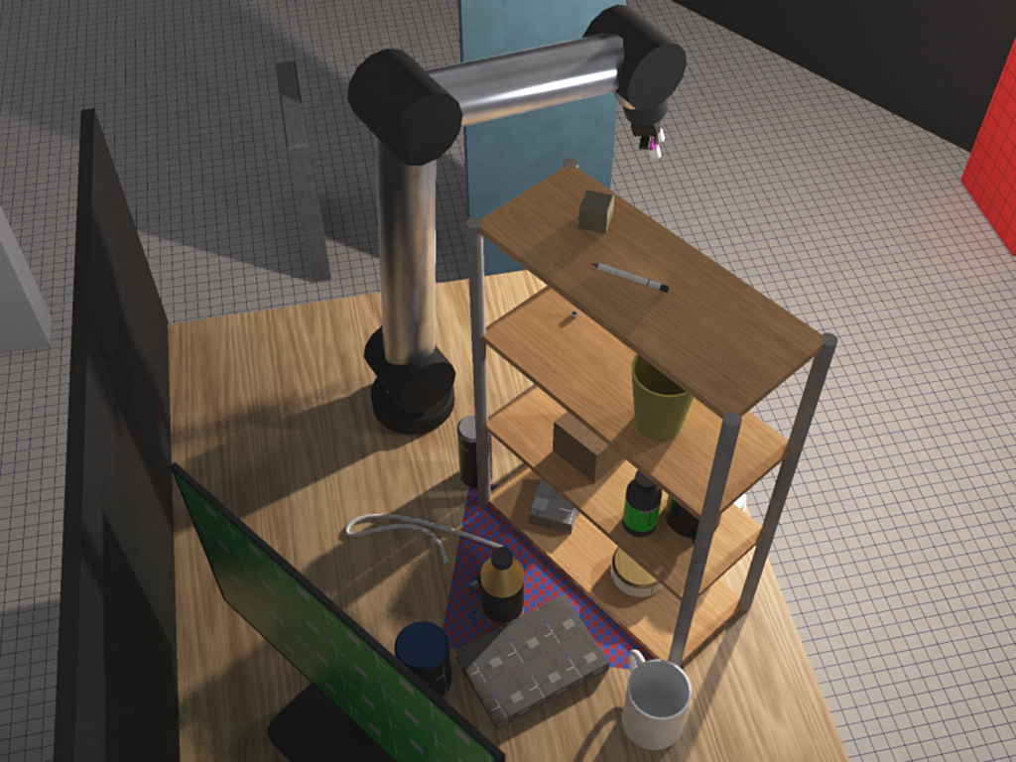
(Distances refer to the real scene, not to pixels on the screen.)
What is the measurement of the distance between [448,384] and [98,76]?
264.3cm

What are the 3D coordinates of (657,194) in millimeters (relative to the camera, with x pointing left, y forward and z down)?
(-458, 3542, -570)

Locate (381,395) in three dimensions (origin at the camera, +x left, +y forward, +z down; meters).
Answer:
(0.211, 1.928, 0.024)

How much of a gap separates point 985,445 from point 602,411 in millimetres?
1858

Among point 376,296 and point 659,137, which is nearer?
point 659,137

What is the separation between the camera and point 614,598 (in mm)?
1711

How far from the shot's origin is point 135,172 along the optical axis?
3621mm

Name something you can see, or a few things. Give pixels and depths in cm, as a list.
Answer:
- can (426, 654): 154.9 cm
- bottle (502, 587): 160.9 cm

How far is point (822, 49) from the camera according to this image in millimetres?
3847

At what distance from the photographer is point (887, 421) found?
298.6 cm

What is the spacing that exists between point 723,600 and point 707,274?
0.600m

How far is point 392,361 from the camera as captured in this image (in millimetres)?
1831

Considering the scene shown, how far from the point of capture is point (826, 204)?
3510 millimetres

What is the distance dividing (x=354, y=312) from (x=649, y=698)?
883 millimetres

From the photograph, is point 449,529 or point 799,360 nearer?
point 799,360

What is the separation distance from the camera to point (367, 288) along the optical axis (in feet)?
10.817

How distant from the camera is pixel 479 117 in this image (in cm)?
154.0
